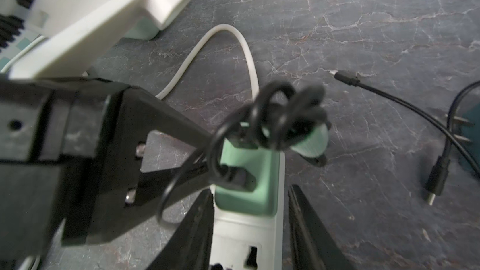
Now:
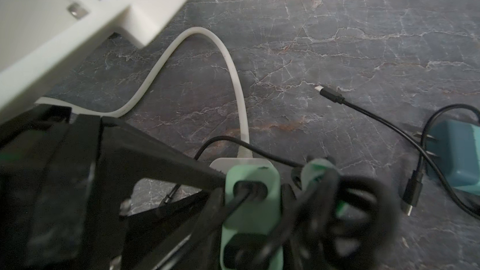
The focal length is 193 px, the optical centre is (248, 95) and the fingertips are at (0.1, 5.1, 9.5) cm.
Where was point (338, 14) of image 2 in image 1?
[363, 0]
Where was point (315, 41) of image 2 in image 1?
[336, 28]
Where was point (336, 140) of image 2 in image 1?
[352, 125]
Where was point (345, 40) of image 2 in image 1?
[369, 25]
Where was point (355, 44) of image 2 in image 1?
[380, 28]
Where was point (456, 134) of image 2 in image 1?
out of view
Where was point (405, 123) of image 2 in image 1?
[436, 108]
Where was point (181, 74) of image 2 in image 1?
[206, 66]
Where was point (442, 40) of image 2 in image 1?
out of view
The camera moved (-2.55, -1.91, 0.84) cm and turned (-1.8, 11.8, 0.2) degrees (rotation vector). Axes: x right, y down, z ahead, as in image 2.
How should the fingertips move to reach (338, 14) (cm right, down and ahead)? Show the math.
In image 1: (363, 0)
Lens distortion: small
With the camera's turn undone = (363, 0) rotated by (1.8, -11.8, -0.2) degrees = (315, 1)
Disparity in x = 315 - 338 = -23 px
Pixels from centre = 315 - 248 = 67 px
Depth = (focal length · move right - pixels from centre · move ahead) / disparity = (193 · (-2.55) - 67 · 0.84) / (-23) = (-492.15 - 56.28) / (-23) = -548.43 / (-23) = 23.8 cm
Right of the camera ≈ 11.1 cm
Down from the camera ≈ -9.3 cm
Offset = (right, down, depth) - fingertips = (11.1, -9.3, 23.8) - (0.1, 5.1, 9.5) = (11.0, -14.4, 14.3) cm
Is that point where the fingertips would close? no
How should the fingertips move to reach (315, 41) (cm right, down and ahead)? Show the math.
In image 1: (336, 28)
Lens distortion: small
With the camera's turn undone = (336, 28) rotated by (1.8, -11.8, -0.2) degrees = (292, 26)
Disparity in x = 292 - 315 = -23 px
Pixels from centre = 292 - 248 = 44 px
Depth = (focal length · move right - pixels from centre · move ahead) / disparity = (193 · (-2.55) - 44 · 0.84) / (-23) = (-492.15 - 36.96) / (-23) = -529.11 / (-23) = 23.0 cm
Right of the camera ≈ 8.0 cm
Down from the camera ≈ -6.0 cm
Offset = (right, down, depth) - fingertips = (8.0, -6.0, 23.0) - (0.1, 5.1, 9.5) = (7.9, -11.1, 13.5) cm
Is that point where the fingertips would close? no
